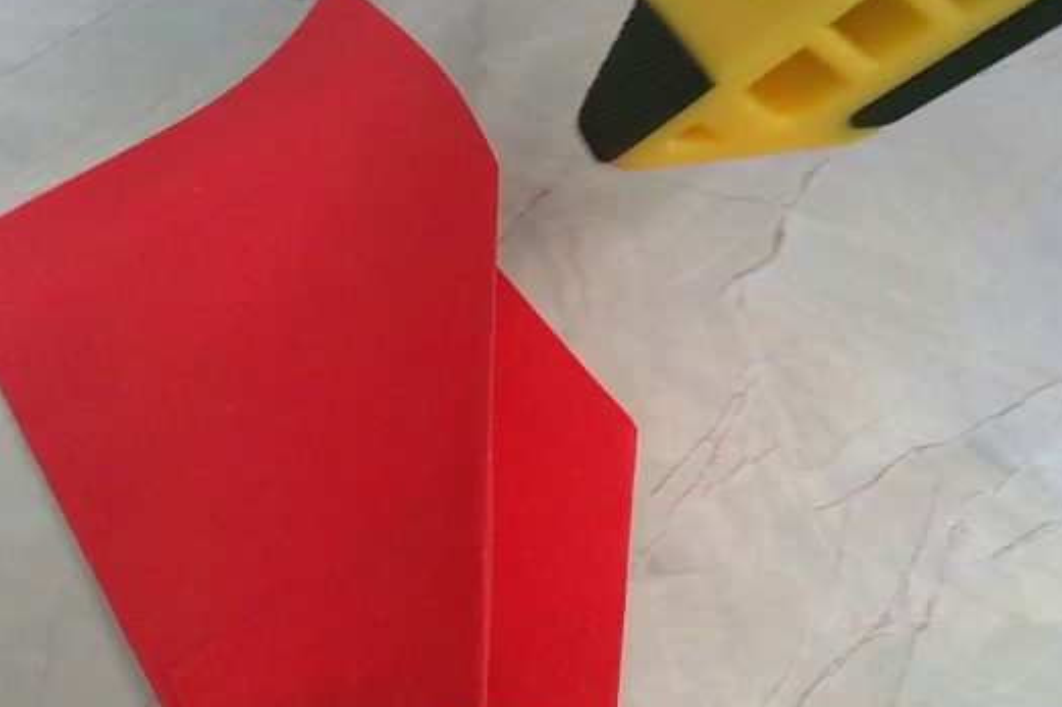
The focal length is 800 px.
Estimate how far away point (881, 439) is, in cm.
15.8
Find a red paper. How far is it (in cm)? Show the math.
Pixel: (235, 331)
Edges: (87, 560), (543, 328)
Size in the image = sqrt((543 - 87)^2 + (560 - 328)^2) = 512 px
True size ≈ 9.2 cm
Depth = focal length * true size / size in the image = 800 * 9.2 / 512 = 14.4 cm
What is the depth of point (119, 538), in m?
0.129
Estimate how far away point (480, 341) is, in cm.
15.4
